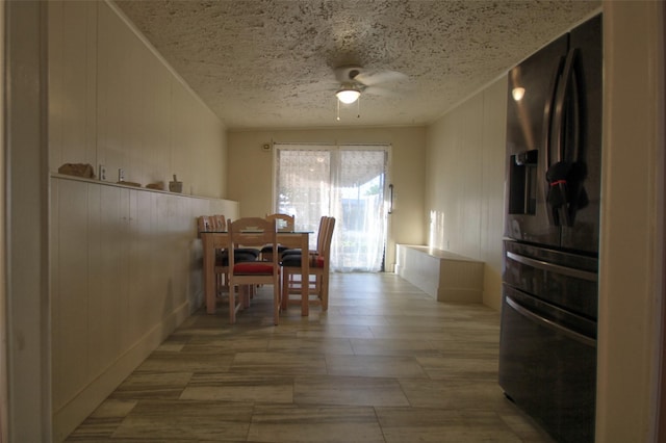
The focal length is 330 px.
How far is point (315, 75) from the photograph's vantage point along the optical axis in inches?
129

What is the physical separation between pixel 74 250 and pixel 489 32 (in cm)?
295

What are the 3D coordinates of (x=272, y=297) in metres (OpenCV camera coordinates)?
(-0.69, 0.87, 3.76)

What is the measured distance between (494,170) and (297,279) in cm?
297

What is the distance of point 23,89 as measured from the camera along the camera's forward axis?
72 cm

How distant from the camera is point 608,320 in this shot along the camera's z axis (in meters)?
0.70

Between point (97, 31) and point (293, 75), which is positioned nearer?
point (97, 31)

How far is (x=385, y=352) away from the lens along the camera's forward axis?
2.29 m

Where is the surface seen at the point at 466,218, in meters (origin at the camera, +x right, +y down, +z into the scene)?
(1.61, -0.03, 3.97)

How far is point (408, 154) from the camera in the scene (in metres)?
5.48

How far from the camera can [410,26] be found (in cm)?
238

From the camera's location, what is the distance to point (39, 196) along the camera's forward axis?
0.77 metres

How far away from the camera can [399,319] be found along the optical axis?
119 inches

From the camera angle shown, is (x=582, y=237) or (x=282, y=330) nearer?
(x=582, y=237)

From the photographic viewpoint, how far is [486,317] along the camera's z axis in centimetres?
313

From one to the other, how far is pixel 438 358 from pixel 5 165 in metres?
2.30

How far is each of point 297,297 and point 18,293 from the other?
10.3 ft

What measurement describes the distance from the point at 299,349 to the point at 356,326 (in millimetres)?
688

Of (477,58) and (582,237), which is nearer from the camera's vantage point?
(582,237)

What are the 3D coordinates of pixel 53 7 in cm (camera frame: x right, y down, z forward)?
(-129, -98, 152)

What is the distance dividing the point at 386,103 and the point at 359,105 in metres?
0.35

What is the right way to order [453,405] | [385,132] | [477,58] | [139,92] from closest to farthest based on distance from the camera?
[453,405], [139,92], [477,58], [385,132]

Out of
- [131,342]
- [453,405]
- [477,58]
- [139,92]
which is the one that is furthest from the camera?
[477,58]
